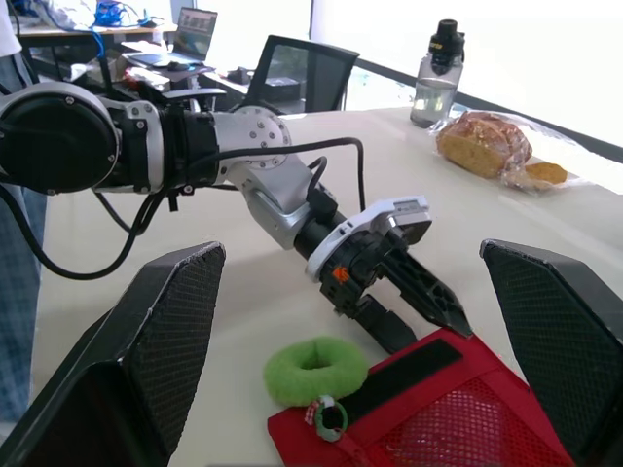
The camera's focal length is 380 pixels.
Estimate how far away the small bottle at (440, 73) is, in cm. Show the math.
Physical size ≈ 7.8 cm
Edge pixels: (420, 68), (458, 79)
Size in the image = sqrt((458 - 420)^2 + (79 - 68)^2) = 40 px
Depth = focal length * physical size / size in the image = 380 * 7.8 / 40 = 74.1 cm
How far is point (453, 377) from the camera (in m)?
0.276
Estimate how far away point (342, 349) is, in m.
0.286
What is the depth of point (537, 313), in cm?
7.8
